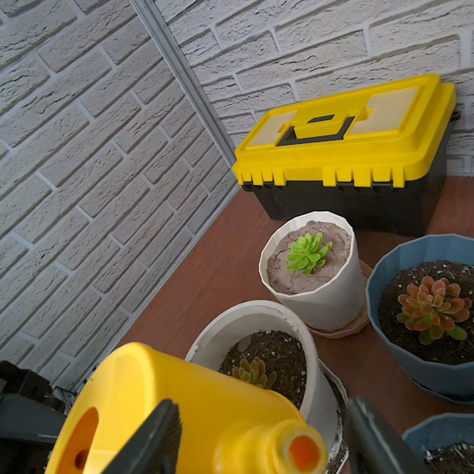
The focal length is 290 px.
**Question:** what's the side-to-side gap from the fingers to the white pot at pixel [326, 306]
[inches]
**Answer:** right by 3.0

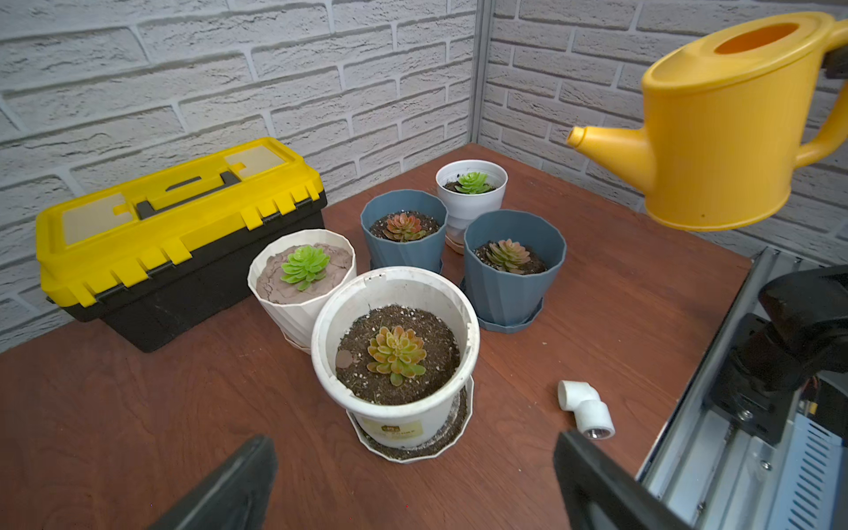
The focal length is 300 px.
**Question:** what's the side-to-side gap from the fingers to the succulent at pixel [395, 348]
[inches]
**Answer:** left by 0.9

